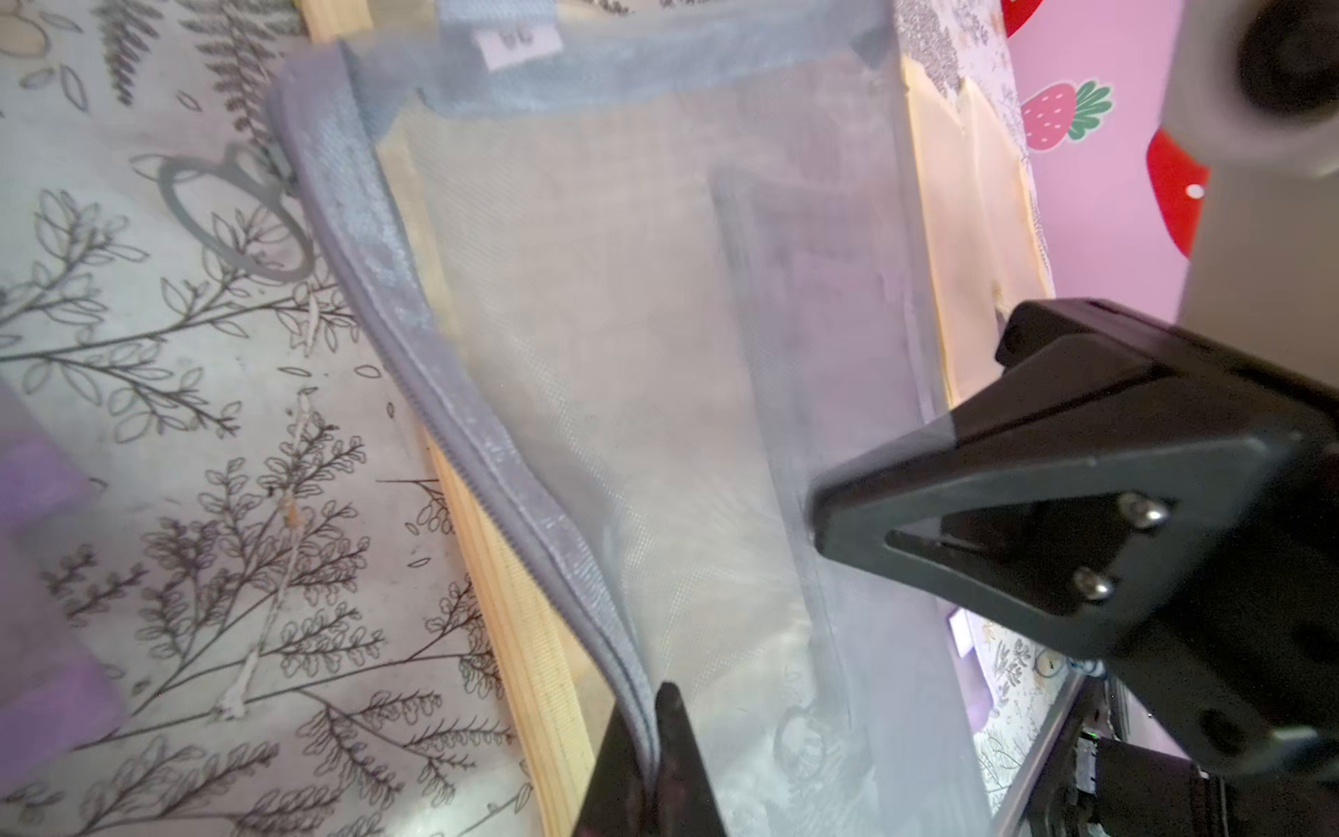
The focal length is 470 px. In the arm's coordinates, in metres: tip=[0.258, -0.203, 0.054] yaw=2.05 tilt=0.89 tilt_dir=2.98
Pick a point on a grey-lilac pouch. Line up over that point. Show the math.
Grey-lilac pouch: pixel (662, 338)
Going straight down, the gripper lands at: (578, 664)
Gap right in the image ≈ 0.024 m
Gap up in the image ≈ 0.088 m
Image right, in the arm's axes = (cos(yaw), sin(yaw)) = (cos(2.05), sin(2.05)) = (-0.461, 0.887)
Image up, in the arm's axes = (-sin(yaw), cos(yaw)) = (-0.887, -0.461)
Move = gap right × image right + gap up × image up = 0.024 × (-0.461, 0.887) + 0.088 × (-0.887, -0.461) = (-0.089, -0.019) m
Target = tip + move = (0.258, -0.203) + (-0.089, -0.019) = (0.169, -0.222) m
Distance to move = √((-0.089)² + (-0.019)²) = 0.091 m
Lined up before moving (within 0.02 m)? 0.091 ≥ 0.02, so no
